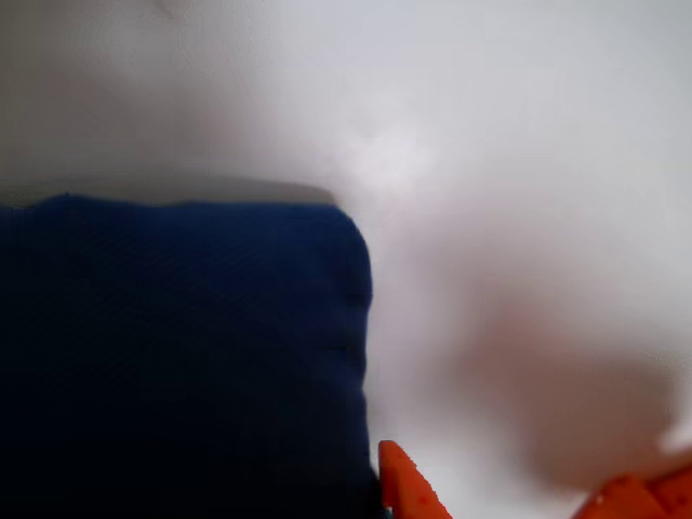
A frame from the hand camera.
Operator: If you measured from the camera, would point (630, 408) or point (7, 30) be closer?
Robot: point (7, 30)
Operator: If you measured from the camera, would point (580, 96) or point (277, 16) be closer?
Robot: point (277, 16)
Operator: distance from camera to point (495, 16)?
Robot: I'd say 9.8cm.
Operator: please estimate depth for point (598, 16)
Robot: Somewhere near 10.3cm.
